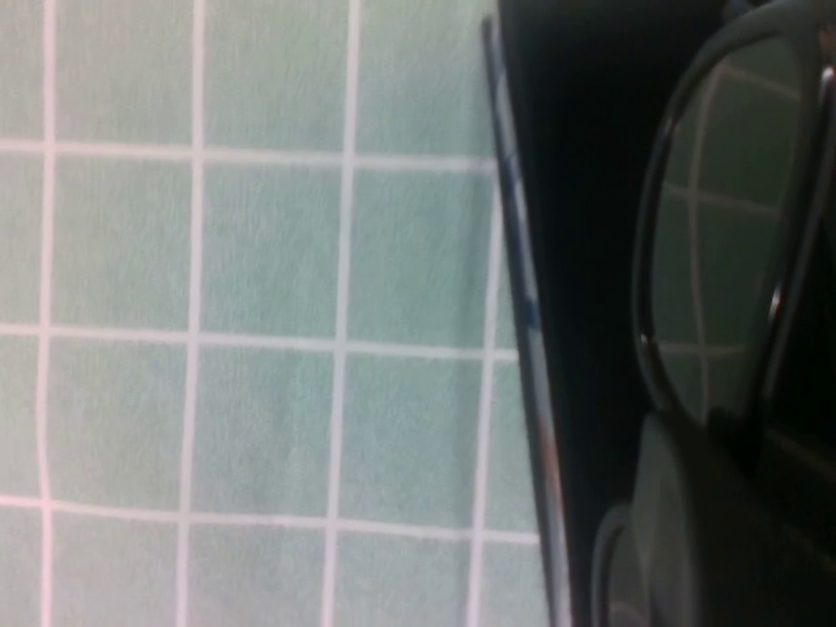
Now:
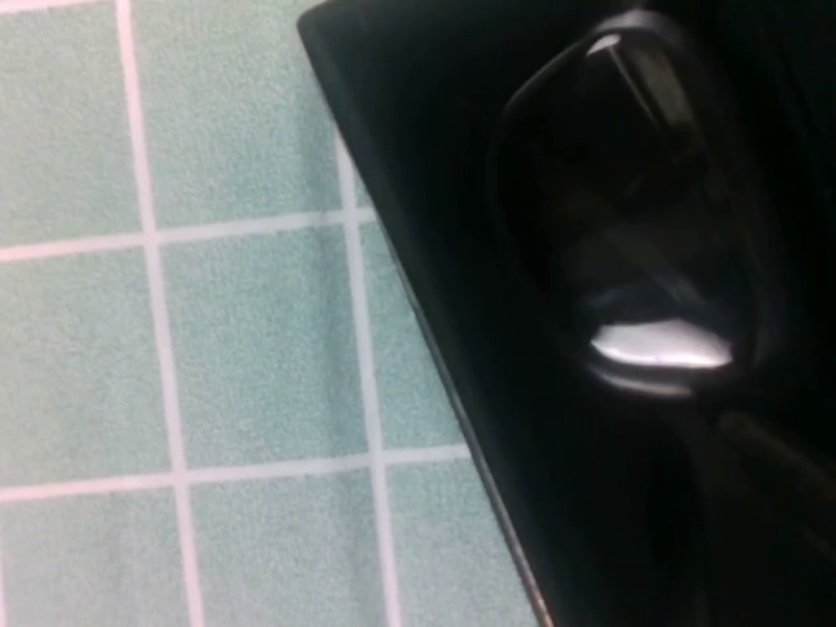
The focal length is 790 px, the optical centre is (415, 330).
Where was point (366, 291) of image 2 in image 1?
[502, 228]
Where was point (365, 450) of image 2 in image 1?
[480, 346]
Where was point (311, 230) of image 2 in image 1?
[469, 173]
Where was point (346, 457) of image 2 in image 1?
[466, 350]
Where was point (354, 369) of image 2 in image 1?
[484, 284]
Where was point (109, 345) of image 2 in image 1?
[304, 238]
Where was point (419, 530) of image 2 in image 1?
[513, 412]
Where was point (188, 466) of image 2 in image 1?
[347, 338]
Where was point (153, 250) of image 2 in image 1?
[349, 169]
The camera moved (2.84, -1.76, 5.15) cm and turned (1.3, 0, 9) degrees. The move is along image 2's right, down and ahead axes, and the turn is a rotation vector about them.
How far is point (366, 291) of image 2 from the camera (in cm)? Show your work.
Match in image 1: (502, 228)
Lens distortion: small
Corrected for the turn = (502, 228) rotated by (-1.3, 0, -9) degrees = (486, 234)
Parallax in x = 486 - 366 = 120 px
Pixels from centre = 486 - 415 = 71 px
Depth = (focal length × move right - pixels from centre × move ahead) / parallax = (790 × 2.84 - 71 × 5.15) / 120 = (2243.6 - 365.65) / 120 = 1877.95 / 120 = 15.6 cm
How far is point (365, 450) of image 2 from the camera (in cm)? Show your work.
Match in image 1: (480, 346)
Lens distortion: small
Corrected for the turn = (480, 346) rotated by (-1.3, 0, -9) degrees = (483, 353)
Parallax in x = 483 - 365 = 118 px
Pixels from centre = 483 - 415 = 68 px
Depth = (focal length × move right - pixels from centre × move ahead) / parallax = (790 × 2.84 - 68 × 5.15) / 118 = (2243.6 - 350.2) / 118 = 1893.4 / 118 = 16.0 cm
